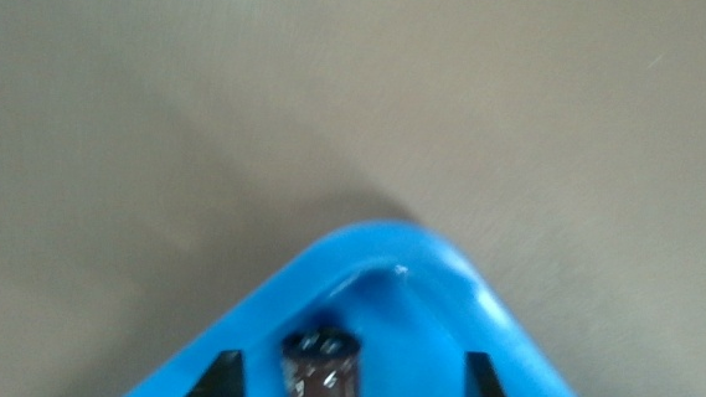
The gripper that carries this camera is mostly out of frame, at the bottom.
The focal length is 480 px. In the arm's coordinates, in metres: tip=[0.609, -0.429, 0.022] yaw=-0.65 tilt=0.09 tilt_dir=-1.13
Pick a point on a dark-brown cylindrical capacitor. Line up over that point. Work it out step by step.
Dark-brown cylindrical capacitor: at (320, 357)
Going straight down, the gripper lands at: (353, 386)
Error right in the image ≈ -0.010 m
Error up in the image ≈ 0.012 m
Image right, in the arm's axes = (cos(yaw), sin(yaw)) = (cos(-0.65), sin(-0.65)) = (0.796, -0.605)
Image up, in the arm's axes = (-sin(yaw), cos(yaw)) = (0.605, 0.796)
Move = error right × image right + error up × image up = -0.010 × (0.796, -0.605) + 0.012 × (0.605, 0.796) = (-0.001, 0.016) m
Target = tip + move = (0.609, -0.429) + (-0.001, 0.016) = (0.608, -0.413) m
Length of the move = √((-0.001)² + 0.016²) = 0.016 m
Lined up to begin with (within 0.02 m)? 0.016 < 0.02, so yes
